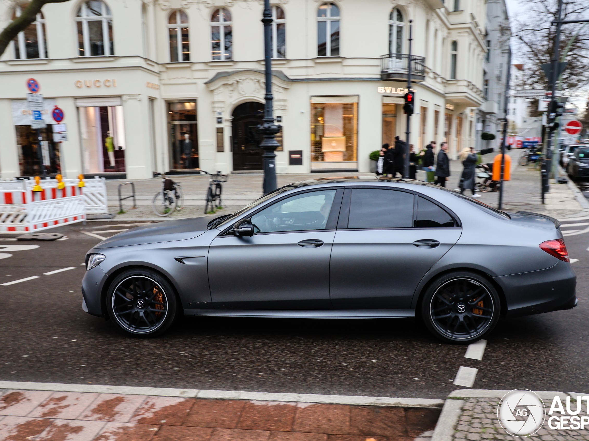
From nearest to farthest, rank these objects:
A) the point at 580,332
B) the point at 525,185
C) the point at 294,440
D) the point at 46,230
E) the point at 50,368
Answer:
the point at 294,440, the point at 50,368, the point at 580,332, the point at 46,230, the point at 525,185

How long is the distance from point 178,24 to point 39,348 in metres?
23.8

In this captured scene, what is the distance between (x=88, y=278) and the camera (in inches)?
187

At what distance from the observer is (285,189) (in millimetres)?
4886

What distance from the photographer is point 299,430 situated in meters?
3.08

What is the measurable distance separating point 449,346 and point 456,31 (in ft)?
113

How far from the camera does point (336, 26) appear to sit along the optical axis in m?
24.5

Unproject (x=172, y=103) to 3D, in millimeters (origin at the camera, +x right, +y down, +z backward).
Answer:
(-6439, -6195, -26183)

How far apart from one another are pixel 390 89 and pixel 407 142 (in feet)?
26.2

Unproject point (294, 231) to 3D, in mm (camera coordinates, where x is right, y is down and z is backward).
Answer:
(-5, 98, -4602)

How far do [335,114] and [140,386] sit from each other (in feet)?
74.4

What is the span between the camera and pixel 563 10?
24.5 m

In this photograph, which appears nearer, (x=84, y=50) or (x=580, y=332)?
(x=580, y=332)

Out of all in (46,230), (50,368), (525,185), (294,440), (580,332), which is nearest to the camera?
(294,440)

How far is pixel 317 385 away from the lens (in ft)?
12.4

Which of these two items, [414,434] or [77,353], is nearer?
[414,434]

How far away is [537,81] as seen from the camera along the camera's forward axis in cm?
3006

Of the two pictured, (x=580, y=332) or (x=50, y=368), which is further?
(x=580, y=332)

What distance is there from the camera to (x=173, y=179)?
81.8 feet

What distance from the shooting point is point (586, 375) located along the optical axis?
3929 millimetres

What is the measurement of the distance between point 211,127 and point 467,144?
27571mm

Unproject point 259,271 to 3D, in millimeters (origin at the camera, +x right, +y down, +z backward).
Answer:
(-315, 468, -4519)

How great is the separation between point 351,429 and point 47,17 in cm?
2577
